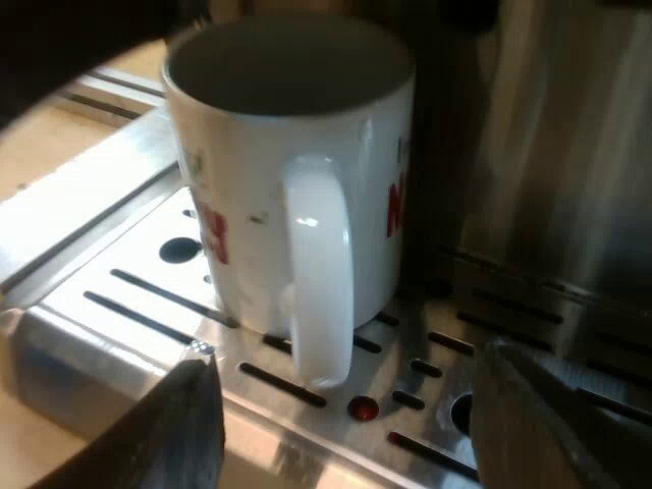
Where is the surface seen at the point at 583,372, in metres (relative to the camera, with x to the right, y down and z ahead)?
(0.090, 0.042, 0.227)

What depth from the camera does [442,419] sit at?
0.214 m

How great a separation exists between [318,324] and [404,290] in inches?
3.64

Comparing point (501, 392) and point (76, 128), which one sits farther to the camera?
point (76, 128)

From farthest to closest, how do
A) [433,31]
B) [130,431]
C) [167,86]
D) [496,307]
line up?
[496,307] → [433,31] → [167,86] → [130,431]

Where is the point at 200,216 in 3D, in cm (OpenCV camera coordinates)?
(-4.7, -1.4, 21.8)

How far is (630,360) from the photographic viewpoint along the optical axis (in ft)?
0.755

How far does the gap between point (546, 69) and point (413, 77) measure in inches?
2.03

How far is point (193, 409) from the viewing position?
102mm

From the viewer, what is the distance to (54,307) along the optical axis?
0.253 meters

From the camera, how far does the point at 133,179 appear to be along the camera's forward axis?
32.8cm

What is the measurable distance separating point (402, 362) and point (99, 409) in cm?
11.8

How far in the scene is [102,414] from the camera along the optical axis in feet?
0.793

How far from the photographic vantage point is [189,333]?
243 mm

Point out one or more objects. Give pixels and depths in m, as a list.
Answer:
- mug [289, 173]: 0.180 m

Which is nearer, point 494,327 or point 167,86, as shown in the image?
point 167,86

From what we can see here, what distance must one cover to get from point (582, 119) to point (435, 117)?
0.054m

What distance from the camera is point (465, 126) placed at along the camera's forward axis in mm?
239
